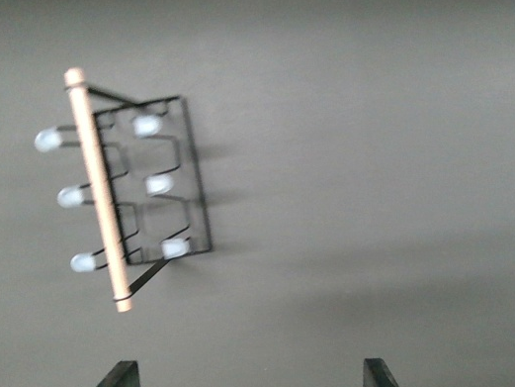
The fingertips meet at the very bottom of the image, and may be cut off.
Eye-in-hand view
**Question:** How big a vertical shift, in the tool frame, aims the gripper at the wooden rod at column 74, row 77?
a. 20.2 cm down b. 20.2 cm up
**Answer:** b. 20.2 cm up

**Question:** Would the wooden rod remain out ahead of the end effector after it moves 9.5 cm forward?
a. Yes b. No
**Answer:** a. Yes

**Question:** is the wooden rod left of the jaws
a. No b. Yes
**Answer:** b. Yes

